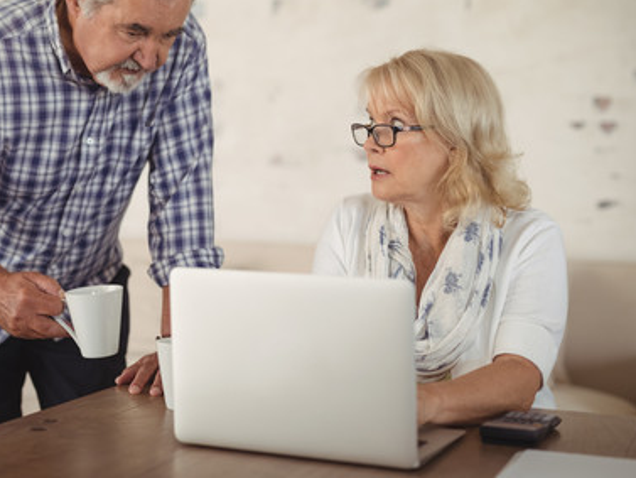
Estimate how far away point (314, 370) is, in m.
1.085
